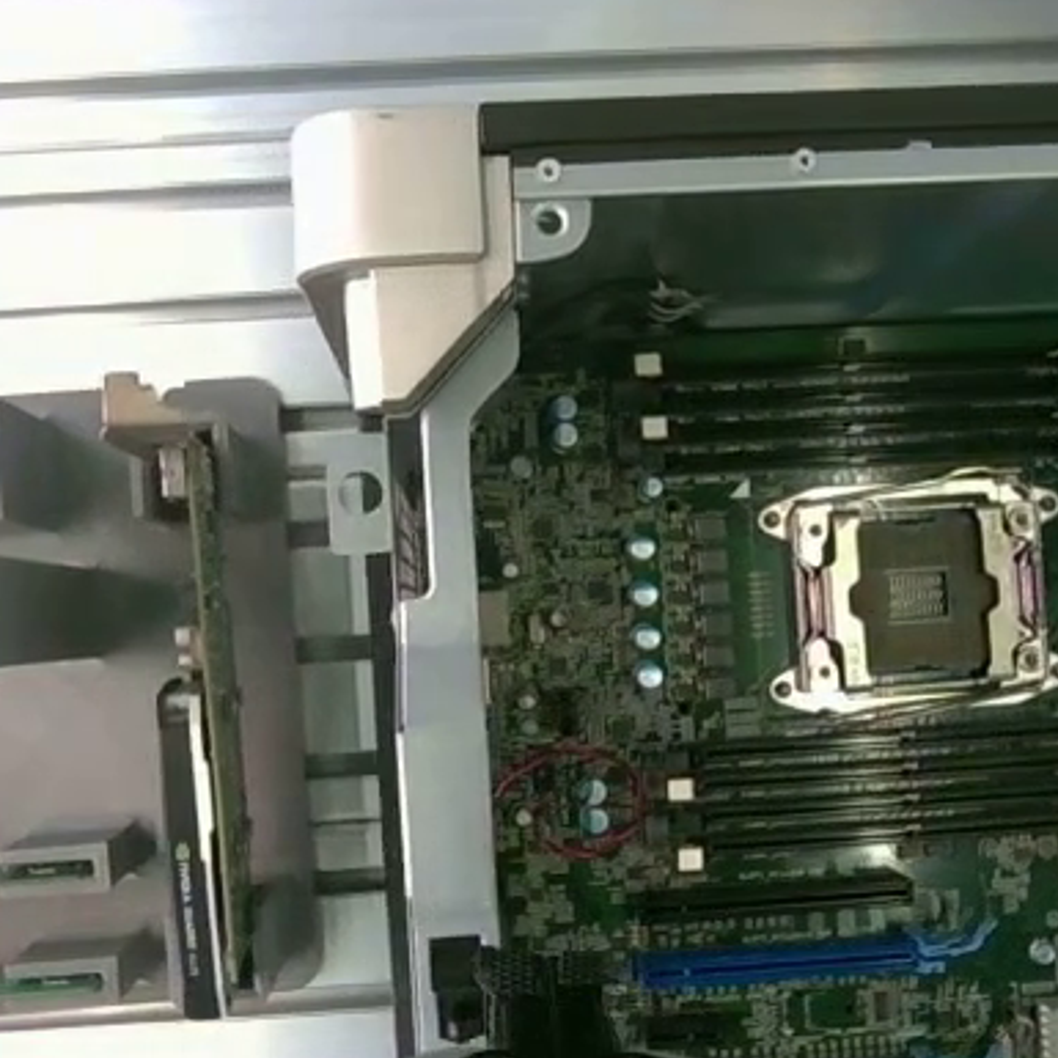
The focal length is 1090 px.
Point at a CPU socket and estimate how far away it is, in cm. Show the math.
Location: (921, 611)
Edges: (795, 600), (1041, 583)
Apparent size = sqrt((1041 - 795)**2 + (600 - 583)**2) = 247 px
Real size ~ 8.3 cm
Distance from the camera = focal length * real size / apparent size = 1090 * 8.3 / 247 = 36.6 cm
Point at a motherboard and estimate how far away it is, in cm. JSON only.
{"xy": [861, 616], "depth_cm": 35.6}
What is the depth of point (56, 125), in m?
0.376
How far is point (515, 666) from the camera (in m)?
0.354
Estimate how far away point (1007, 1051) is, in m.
0.354
